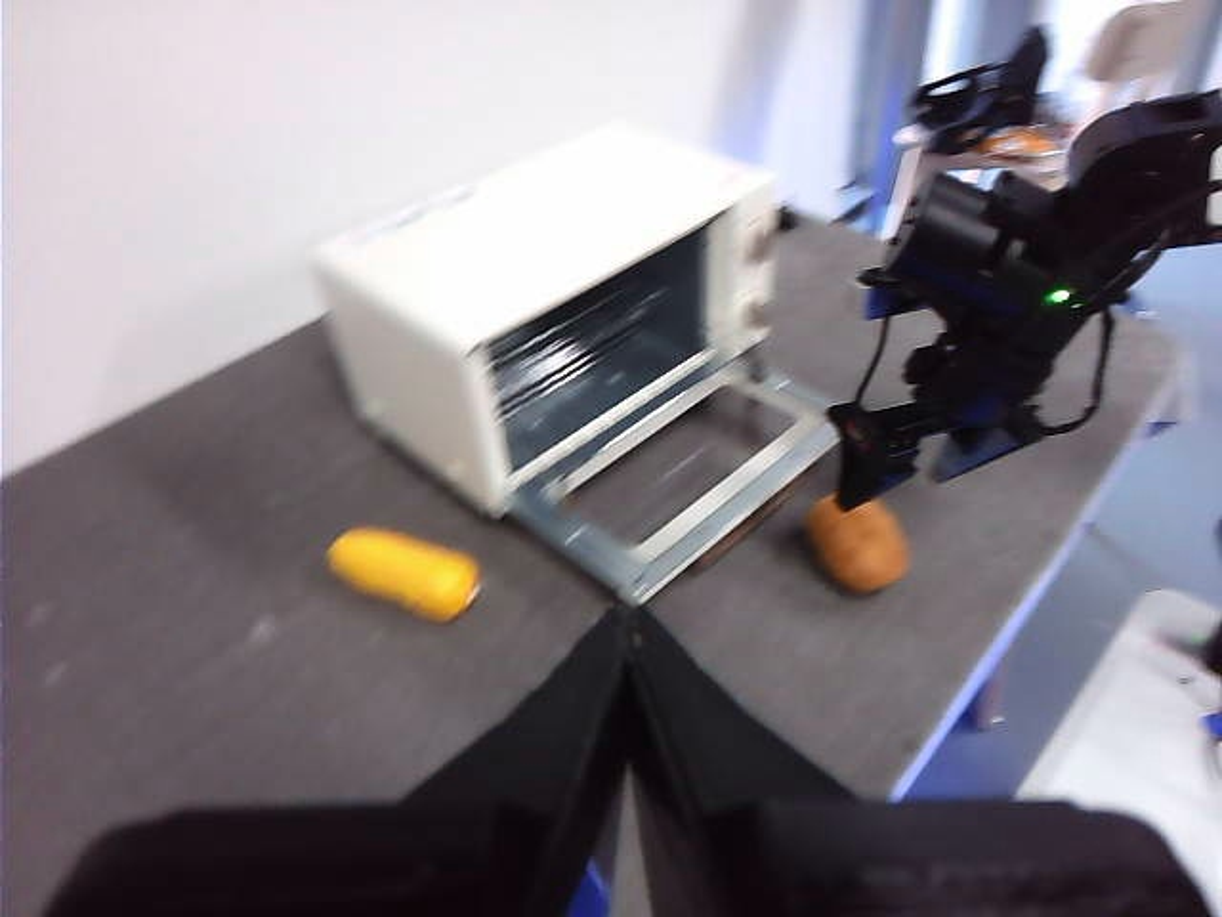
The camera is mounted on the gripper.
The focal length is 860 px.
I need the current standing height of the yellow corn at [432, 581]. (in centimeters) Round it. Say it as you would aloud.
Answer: Four centimetres
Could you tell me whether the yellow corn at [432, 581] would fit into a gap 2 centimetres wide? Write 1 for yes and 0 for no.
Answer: 0
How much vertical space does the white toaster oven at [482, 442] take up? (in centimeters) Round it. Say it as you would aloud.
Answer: Twenty centimetres
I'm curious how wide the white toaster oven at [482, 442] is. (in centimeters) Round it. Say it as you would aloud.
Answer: Thirty-seven centimetres
